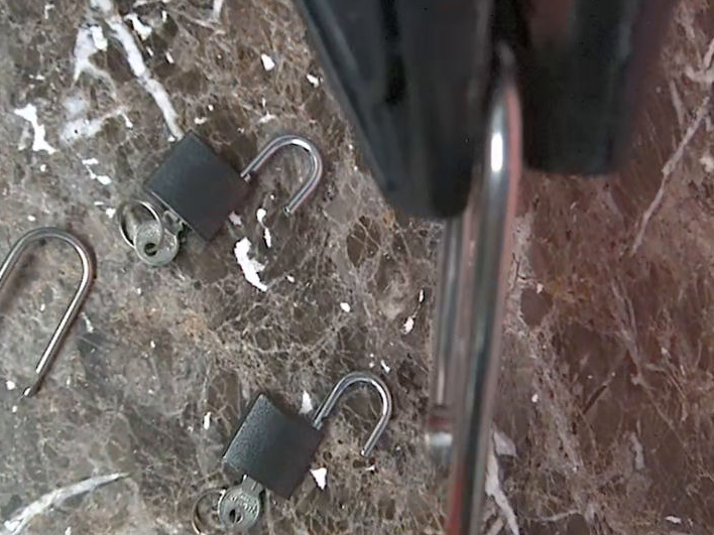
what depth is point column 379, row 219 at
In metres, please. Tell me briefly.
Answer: It's roughly 0.294 m from the lens.
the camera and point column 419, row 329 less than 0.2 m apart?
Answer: No.
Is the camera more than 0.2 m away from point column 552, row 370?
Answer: Yes.
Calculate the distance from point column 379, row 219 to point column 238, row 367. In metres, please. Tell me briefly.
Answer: Best guess: 0.084 m.
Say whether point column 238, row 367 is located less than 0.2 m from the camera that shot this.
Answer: No.
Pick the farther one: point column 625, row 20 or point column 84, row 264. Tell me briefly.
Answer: Point column 84, row 264 is further.
